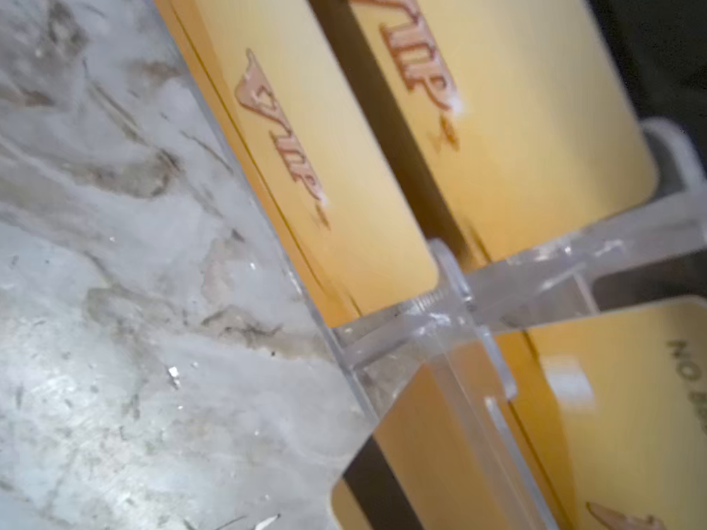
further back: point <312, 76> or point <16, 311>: Point <16, 311>.
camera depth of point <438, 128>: 0.075 m.
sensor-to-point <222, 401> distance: 0.126 m.
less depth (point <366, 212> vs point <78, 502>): Point <366, 212>.
